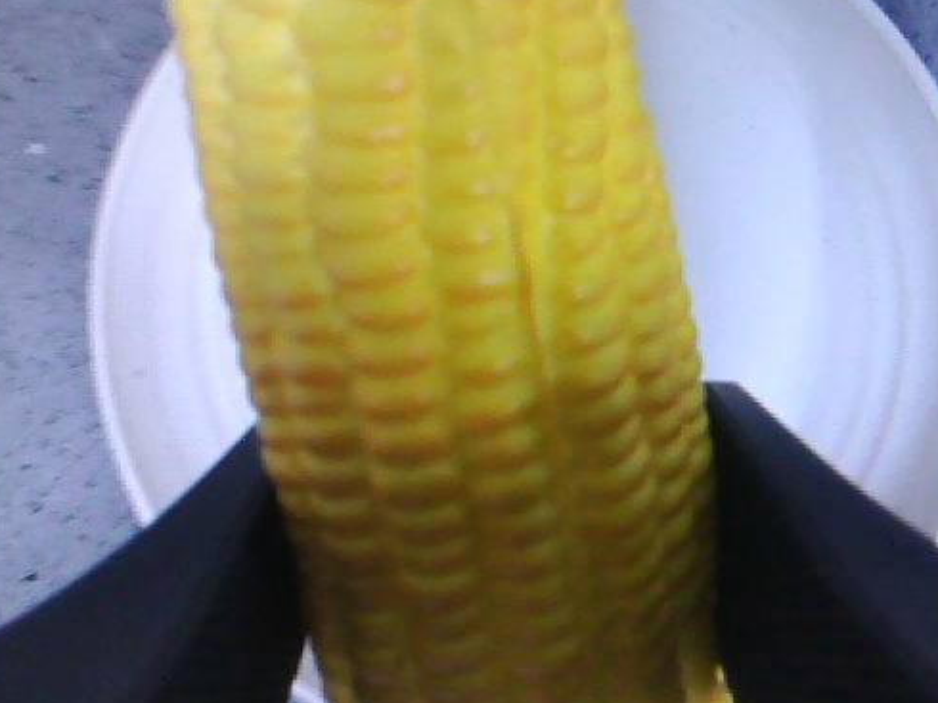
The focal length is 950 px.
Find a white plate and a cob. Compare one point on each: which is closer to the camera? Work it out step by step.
White plate: at (839, 234), depth ≈ 19.7 cm
Cob: at (446, 253), depth ≈ 8.4 cm
Depths: 8.4 < 19.7
Answer: cob
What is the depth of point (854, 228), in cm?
19.6
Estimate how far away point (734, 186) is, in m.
0.205
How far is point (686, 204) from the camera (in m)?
0.208
